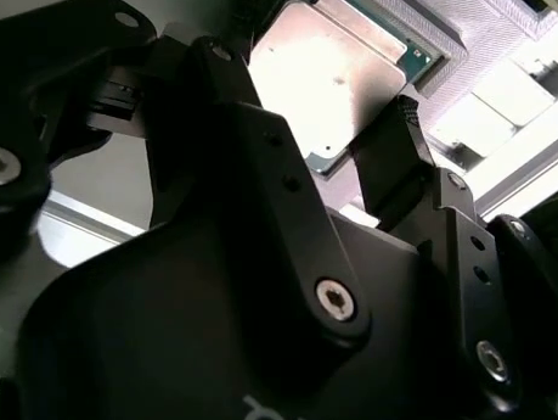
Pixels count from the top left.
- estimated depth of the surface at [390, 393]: 73 millimeters
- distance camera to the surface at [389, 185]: 139 millimeters
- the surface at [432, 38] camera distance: 131 millimeters
